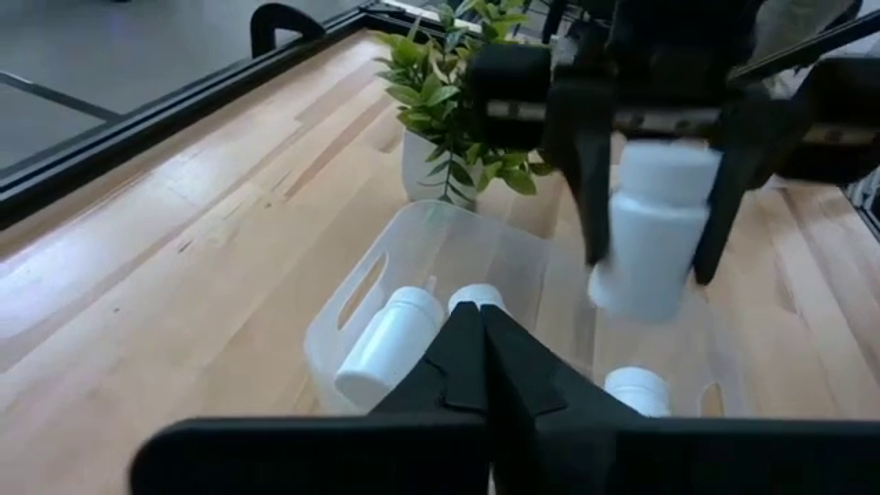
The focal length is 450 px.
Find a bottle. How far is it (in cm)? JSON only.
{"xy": [657, 208], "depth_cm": 17.3}
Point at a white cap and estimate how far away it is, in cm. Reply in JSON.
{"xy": [637, 387], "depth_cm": 24.8}
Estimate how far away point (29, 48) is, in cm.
221.0
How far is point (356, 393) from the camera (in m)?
0.23
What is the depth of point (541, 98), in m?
0.22
